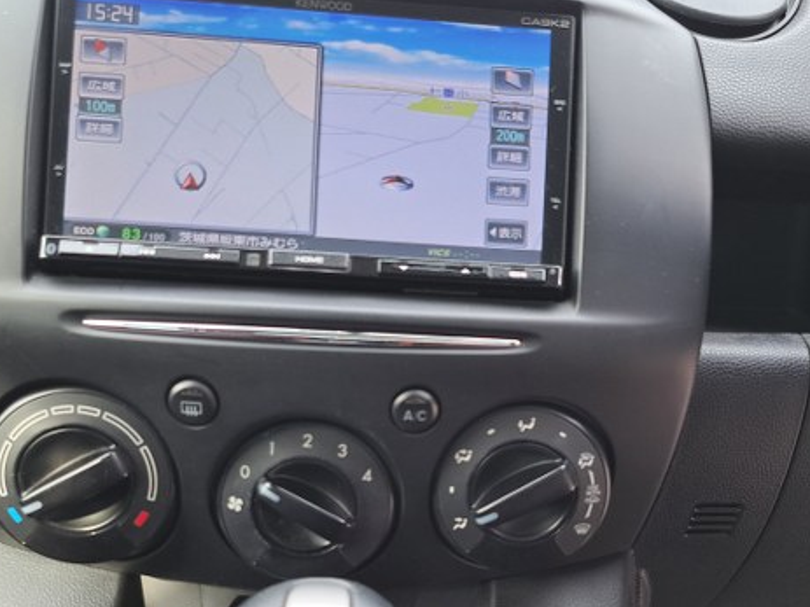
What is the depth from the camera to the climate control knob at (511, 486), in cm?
31.8
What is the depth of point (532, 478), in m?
0.305
